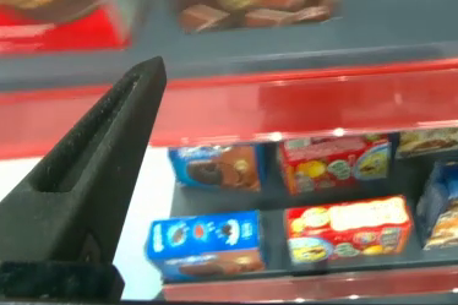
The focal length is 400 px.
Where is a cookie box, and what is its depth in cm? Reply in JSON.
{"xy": [203, 246], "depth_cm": 43.4}
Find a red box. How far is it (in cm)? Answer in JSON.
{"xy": [358, 228], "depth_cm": 44.3}
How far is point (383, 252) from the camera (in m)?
0.487
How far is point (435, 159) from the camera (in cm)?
56.8
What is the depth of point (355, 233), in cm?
44.4
